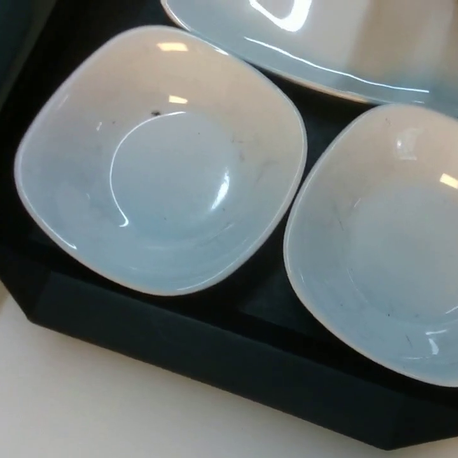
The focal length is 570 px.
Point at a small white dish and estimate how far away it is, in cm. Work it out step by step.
Location: (161, 156)
Edge pixels: (85, 265), (239, 60)
Size in the image = sqrt((239 - 85)**2 + (265 - 60)**2) = 256 px
Real size ~ 12.6 cm
Distance from the camera = focal length * real size / size in the image = 570 * 12.6 / 256 = 28.1 cm
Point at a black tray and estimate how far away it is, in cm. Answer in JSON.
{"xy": [235, 334], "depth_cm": 25.9}
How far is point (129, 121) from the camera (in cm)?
30.0
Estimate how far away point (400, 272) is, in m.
0.290
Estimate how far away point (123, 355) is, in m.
0.277
